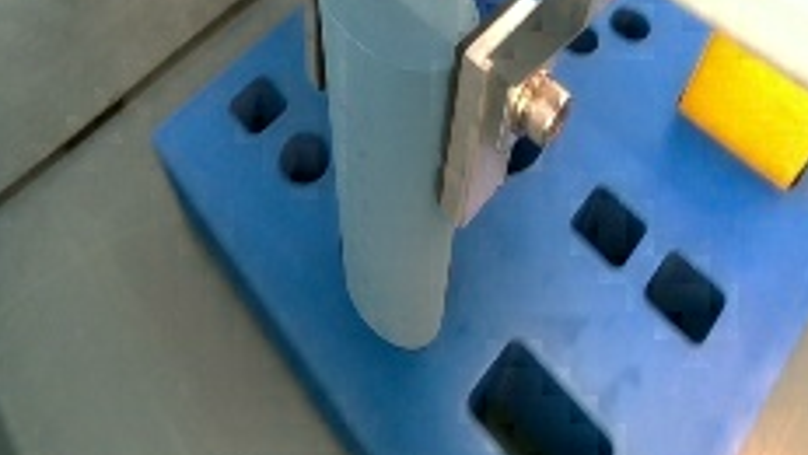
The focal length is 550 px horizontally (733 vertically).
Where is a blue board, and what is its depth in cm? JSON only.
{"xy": [645, 407], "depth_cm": 18.1}
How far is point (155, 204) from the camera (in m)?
0.290
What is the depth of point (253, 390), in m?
0.244
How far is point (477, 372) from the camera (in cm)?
19.0
